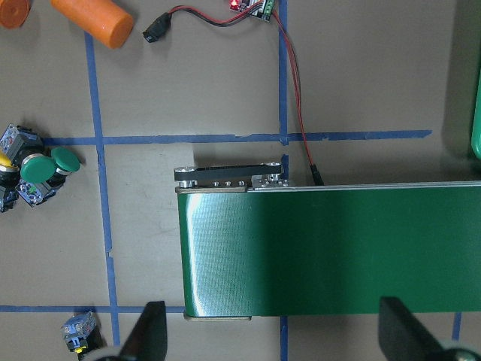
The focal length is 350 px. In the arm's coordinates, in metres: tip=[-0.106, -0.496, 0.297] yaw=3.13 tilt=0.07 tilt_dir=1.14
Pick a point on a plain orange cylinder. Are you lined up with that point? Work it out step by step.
Plain orange cylinder: pixel (101, 18)
Going straight down, the gripper lands at: (259, 198)
Error right in the image ≈ -0.177 m
Error up in the image ≈ 0.199 m
Image right, in the arm's axes = (cos(yaw), sin(yaw)) = (cos(3.13), sin(3.13)) = (-1.000, 0.012)
Image up, in the arm's axes = (-sin(yaw), cos(yaw)) = (-0.012, -1.000)
Move = error right × image right + error up × image up = -0.177 × (-1.000, 0.012) + 0.199 × (-0.012, -1.000) = (0.175, -0.201) m
New position = tip + move = (-0.106, -0.496) + (0.175, -0.201) = (0.069, -0.697) m
Distance to move = √(0.175² + (-0.201)²) = 0.267 m
Lined up (within 0.02 m)? 0.267 ≥ 0.02, so no
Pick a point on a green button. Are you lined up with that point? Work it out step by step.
Green button: pixel (65, 159)
Going straight down, the gripper lands at: (259, 198)
Error right in the image ≈ -0.242 m
Error up in the image ≈ 0.037 m
Image right, in the arm's axes = (cos(yaw), sin(yaw)) = (cos(3.13), sin(3.13)) = (-1.000, 0.012)
Image up, in the arm's axes = (-sin(yaw), cos(yaw)) = (-0.012, -1.000)
Move = error right × image right + error up × image up = -0.242 × (-1.000, 0.012) + 0.037 × (-0.012, -1.000) = (0.242, -0.040) m
New position = tip + move = (-0.106, -0.496) + (0.242, -0.040) = (0.136, -0.536) m
Distance to move = √(0.242² + (-0.040)²) = 0.245 m
Lined up (within 0.02 m)? 0.245 ≥ 0.02, so no
